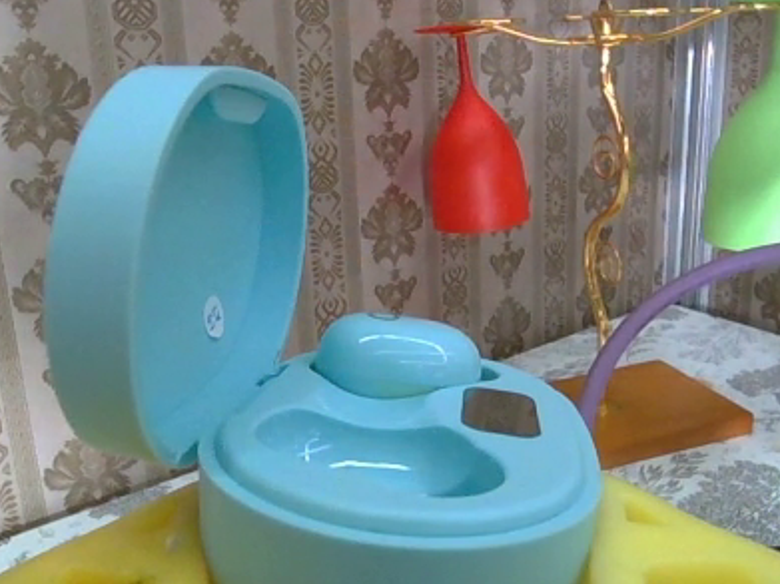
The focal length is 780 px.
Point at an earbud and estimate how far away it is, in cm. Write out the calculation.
Pixel: (378, 355)
Opposite edges: (317, 349), (480, 365)
Apparent size = sqrt((480 - 317)^2 + (365 - 349)^2) = 164 px
Physical size ≈ 2.0 cm
Distance from the camera = focal length * physical size / apparent size = 780 * 2.0 / 164 = 9.5 cm
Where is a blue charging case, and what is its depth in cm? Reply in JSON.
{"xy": [457, 565], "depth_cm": 5.9}
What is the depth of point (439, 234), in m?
0.736
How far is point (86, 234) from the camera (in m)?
0.061
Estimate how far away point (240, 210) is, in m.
0.097
